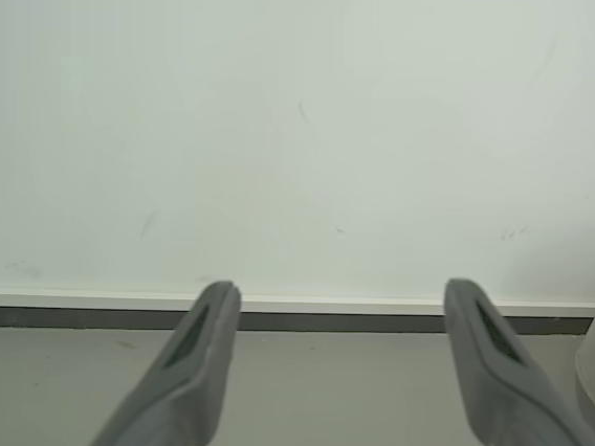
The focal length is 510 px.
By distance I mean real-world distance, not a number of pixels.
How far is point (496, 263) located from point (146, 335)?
59.1 cm

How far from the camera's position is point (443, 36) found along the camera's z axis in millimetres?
664

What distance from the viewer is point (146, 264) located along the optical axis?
78.7 cm

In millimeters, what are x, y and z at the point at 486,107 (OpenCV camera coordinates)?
(266, -163, 711)

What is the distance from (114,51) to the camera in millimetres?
645

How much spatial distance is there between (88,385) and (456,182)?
2.011 feet

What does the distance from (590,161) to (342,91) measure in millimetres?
407

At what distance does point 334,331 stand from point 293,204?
0.255m

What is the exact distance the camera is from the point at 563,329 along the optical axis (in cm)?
91.9

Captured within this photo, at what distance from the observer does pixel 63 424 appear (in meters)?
0.667

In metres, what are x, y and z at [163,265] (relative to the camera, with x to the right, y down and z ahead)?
(-0.203, 0.066, 0.790)

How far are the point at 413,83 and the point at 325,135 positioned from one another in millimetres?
137

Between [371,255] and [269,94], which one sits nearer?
[269,94]

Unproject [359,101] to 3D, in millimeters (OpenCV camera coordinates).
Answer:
(85, -165, 696)

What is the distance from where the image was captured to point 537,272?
859 millimetres

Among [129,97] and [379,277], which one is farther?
[379,277]

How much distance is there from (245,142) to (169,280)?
0.254m

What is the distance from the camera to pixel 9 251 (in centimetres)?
75.8

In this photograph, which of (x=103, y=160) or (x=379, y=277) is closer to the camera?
(x=103, y=160)

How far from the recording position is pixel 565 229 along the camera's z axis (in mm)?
820

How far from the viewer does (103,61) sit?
64.8 centimetres
